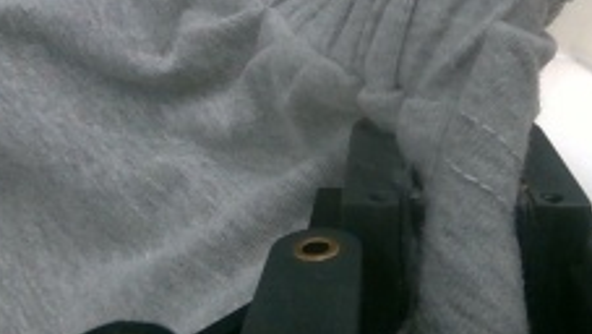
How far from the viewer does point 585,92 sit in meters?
0.344

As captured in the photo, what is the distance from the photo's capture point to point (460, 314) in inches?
2.89

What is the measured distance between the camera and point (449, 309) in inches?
2.92

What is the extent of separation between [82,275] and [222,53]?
0.065 metres

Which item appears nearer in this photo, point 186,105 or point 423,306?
point 423,306

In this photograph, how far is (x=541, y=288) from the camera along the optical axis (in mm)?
73

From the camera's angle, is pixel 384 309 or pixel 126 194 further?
pixel 126 194

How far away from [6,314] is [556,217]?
119 millimetres

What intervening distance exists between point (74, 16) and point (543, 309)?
0.141m

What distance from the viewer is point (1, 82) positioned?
15.6cm

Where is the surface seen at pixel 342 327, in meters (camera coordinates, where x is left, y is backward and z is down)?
(-0.005, -0.058, 0.016)

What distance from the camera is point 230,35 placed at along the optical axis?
158 mm

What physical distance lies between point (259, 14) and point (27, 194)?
7.3cm

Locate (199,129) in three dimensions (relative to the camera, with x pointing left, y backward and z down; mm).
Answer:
(26, -163, -11)

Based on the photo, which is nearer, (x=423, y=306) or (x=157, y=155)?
(x=423, y=306)

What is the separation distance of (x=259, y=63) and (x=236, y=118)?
1.7 cm

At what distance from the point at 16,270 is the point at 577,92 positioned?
326 mm

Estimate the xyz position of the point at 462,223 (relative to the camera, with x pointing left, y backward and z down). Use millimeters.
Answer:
(-23, -78, 8)

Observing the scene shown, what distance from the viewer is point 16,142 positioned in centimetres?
14.9

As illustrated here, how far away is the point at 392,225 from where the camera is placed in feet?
0.249

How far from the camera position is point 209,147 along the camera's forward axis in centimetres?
16.1
